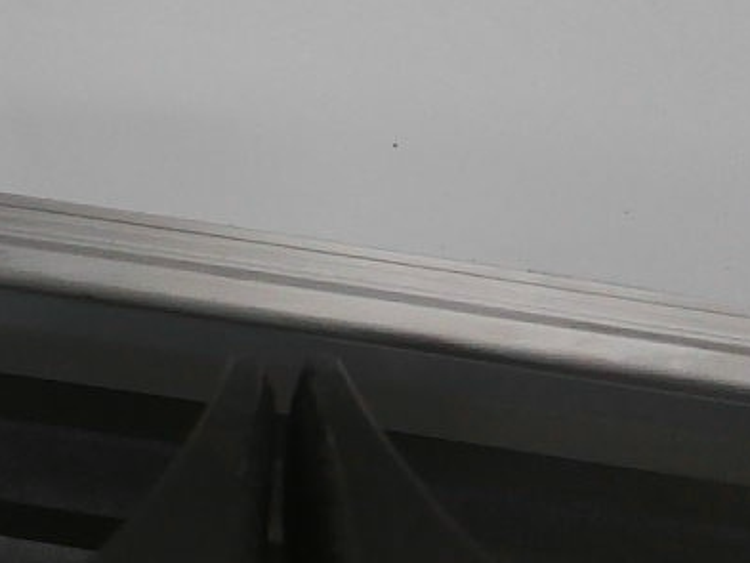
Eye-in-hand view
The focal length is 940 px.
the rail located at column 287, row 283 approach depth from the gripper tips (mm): 84
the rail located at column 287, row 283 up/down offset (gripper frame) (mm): down by 25
